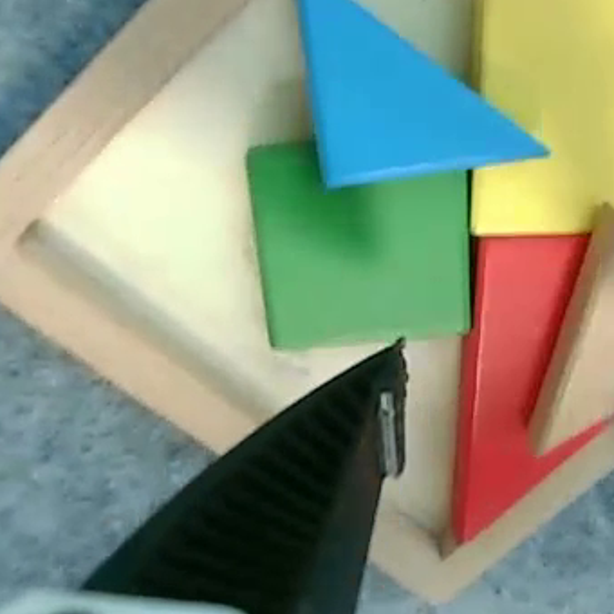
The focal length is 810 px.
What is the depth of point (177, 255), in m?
0.139
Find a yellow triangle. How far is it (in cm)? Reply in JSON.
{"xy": [591, 53], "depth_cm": 13.1}
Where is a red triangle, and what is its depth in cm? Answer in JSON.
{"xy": [526, 275], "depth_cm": 14.4}
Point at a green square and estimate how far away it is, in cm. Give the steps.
Pixel: (362, 262)
Opposite edges: (256, 249), (467, 230)
Size in pixels = √((467 - 256)² + (249 - 230)²) = 212 px
Real size ≈ 3.5 cm
Depth = focal length × real size / size in pixels = 810 × 3.5 / 212 = 13.4 cm
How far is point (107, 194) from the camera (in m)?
0.132
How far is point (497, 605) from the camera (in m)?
0.183
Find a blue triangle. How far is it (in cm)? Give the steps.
Pixel: (394, 118)
Opposite edges: (324, 181), (422, 53)
Size in pixels = √((422 - 324)² + (181 - 53)²) = 161 px
Real size ≈ 2.4 cm
Depth = focal length × real size / size in pixels = 810 × 2.4 / 161 = 12.1 cm
